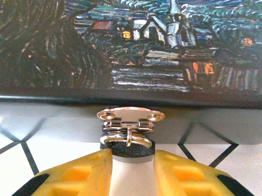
What lateral offset do the fingertips have to make up to be aligned with the padlock located at x=127, y=150? Tell me briefly.

Looks like 0.3 centimetres left.

If I want the fingers aimed exactly at the box located at x=135, y=45, how do I shift them without going forward? Tell me briefly.

Needs 0.1 centimetres right and 6.2 centimetres up to point at the box located at x=135, y=45.

Distance, please: fingertips to the shiny latch located at x=130, y=122. Tell me briefly.

Roughly 2.7 centimetres.

